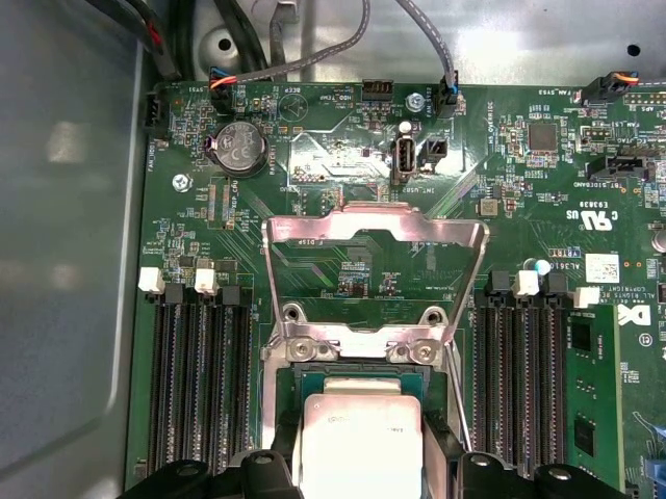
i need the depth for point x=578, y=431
About 14.3 centimetres

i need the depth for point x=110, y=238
About 15.0 centimetres

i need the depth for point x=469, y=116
About 16.8 centimetres

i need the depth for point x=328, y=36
About 18.8 centimetres

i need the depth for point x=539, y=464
About 15.1 centimetres

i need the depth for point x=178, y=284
About 14.6 centimetres

